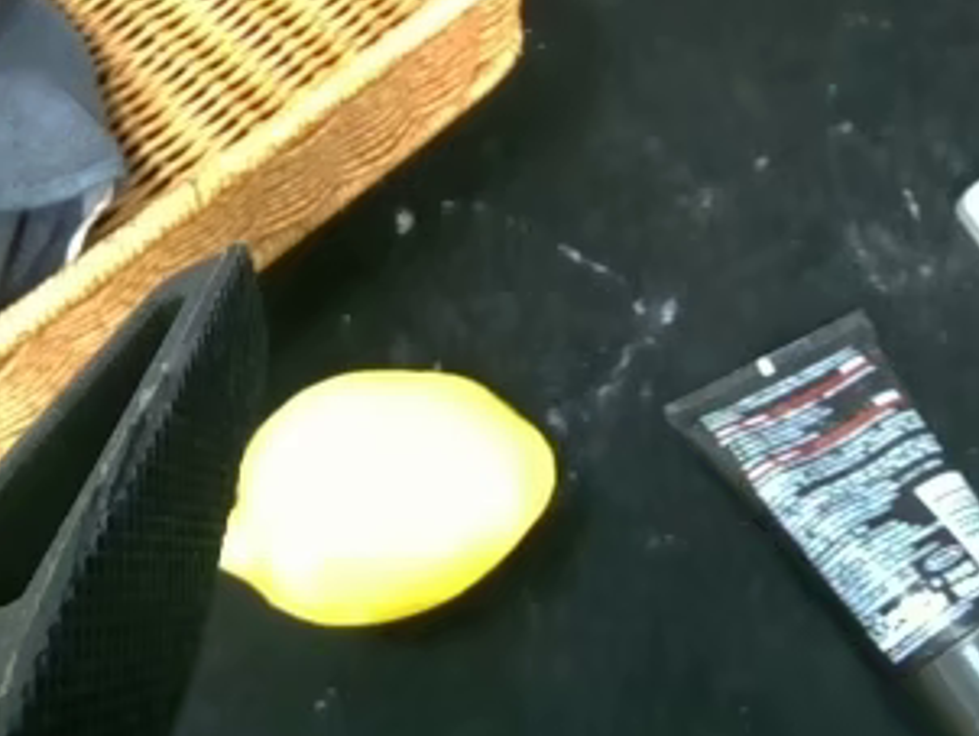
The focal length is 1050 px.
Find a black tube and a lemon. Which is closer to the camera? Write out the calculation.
Black tube: pixel (802, 423), depth ≈ 32.3 cm
Lemon: pixel (400, 468), depth ≈ 26.3 cm
Compare the depths: 26.3 < 32.3
Closer to the camera: lemon
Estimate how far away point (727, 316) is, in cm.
34.7
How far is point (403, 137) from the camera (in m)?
0.34
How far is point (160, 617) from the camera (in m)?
0.09
